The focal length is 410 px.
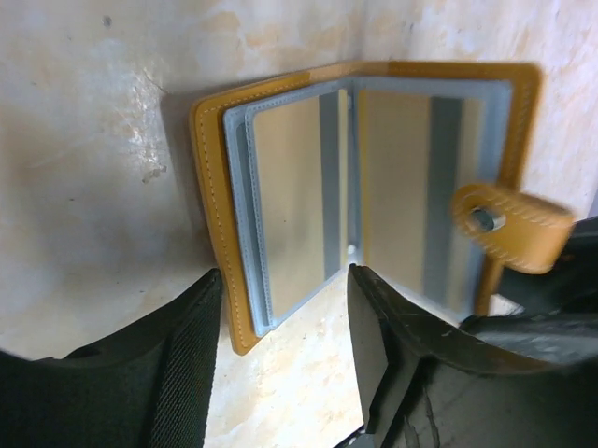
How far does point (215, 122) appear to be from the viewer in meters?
0.126

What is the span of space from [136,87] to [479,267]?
0.128 metres

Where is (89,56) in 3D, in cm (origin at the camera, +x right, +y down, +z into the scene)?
(-5.6, -4.5, 10.6)

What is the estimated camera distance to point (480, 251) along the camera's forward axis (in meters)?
0.142

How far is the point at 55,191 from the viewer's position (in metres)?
0.110

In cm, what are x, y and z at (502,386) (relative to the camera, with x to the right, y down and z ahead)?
(2.4, 1.9, 4.8)

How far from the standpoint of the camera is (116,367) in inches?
2.35

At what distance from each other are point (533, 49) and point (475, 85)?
0.231 metres

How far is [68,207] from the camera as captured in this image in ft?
0.373

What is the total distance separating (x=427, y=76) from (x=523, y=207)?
0.054 meters

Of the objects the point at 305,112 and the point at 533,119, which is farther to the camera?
the point at 305,112

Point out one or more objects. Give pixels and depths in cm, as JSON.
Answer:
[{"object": "short orange strap", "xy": [508, 234], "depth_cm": 12.5}, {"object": "metal stud", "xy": [484, 221], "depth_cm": 12.9}, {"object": "card holder", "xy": [375, 187], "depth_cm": 17.2}]

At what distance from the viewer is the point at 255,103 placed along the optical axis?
0.133 metres

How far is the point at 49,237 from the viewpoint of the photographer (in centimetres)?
11.2

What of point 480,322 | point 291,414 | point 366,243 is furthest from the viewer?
point 291,414

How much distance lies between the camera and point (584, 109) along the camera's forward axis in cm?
43.9

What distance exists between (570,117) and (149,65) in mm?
439

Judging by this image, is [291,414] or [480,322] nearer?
[480,322]
